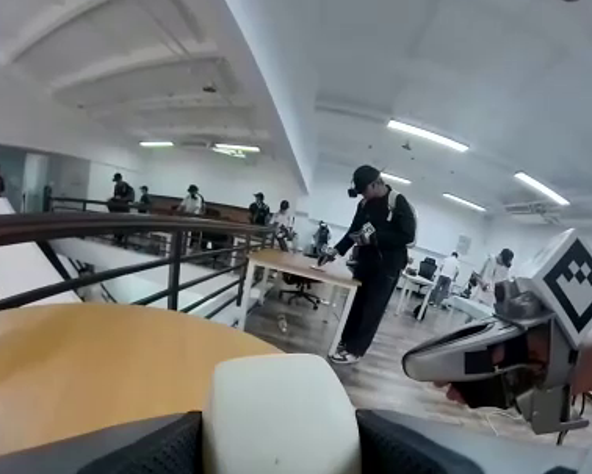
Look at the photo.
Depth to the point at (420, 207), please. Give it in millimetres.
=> about 6754 millimetres
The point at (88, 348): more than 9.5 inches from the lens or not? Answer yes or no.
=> yes
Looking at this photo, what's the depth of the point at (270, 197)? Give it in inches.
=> about 264.5 inches
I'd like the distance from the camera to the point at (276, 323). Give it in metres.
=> about 2.517 metres
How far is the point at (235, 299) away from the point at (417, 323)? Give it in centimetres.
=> about 330.1 centimetres
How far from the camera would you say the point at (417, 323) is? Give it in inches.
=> about 150.8 inches
